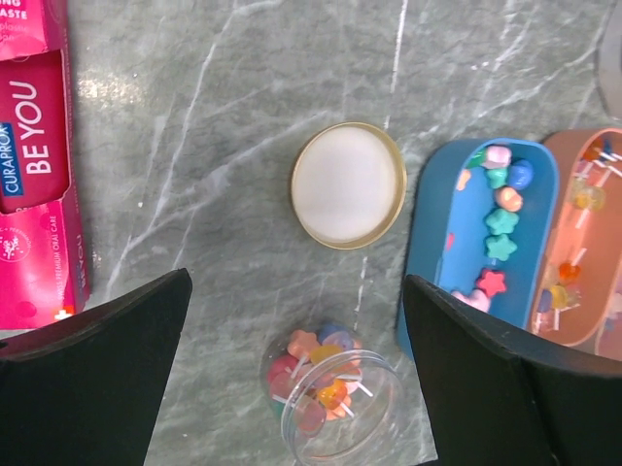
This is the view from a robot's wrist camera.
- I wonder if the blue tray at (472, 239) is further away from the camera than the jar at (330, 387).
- yes
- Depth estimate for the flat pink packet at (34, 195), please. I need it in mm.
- 173 millimeters
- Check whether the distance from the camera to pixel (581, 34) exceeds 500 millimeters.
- no
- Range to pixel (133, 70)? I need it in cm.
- 19.9 centimeters
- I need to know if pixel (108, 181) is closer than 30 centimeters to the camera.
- yes
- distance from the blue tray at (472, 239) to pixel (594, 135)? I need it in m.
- 0.117 meters
